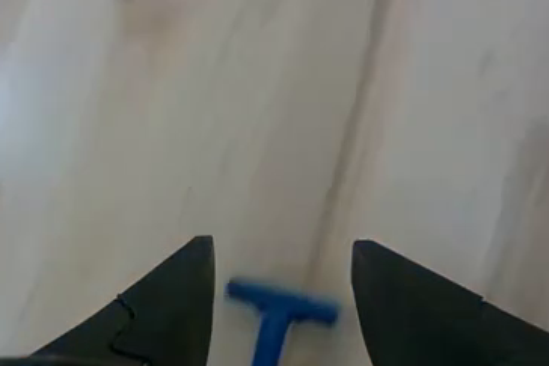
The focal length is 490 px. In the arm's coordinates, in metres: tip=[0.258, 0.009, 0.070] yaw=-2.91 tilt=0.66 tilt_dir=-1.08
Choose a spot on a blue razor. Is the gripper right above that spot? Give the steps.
Blue razor: pixel (269, 336)
Where the gripper would land: (308, 280)
Error right in the picture ≈ -0.014 m
Error up in the picture ≈ -0.019 m
Picture right, in the arm's axes = (cos(yaw), sin(yaw)) = (cos(-2.91), sin(-2.91)) = (-0.973, -0.230)
Picture up, in the arm's axes = (-sin(yaw), cos(yaw)) = (0.230, -0.973)
Move = error right · picture right + error up · picture up = -0.014 · (-0.973, -0.230) + (-0.019) · (0.230, -0.973) = (0.009, 0.022) m
New position = tip + move = (0.258, 0.009) + (0.009, 0.022) = (0.267, 0.031) m
Length of the move = √(0.009² + 0.022²) = 0.024 m
Lined up (within 0.02 m)? 0.024 ≥ 0.02, so no
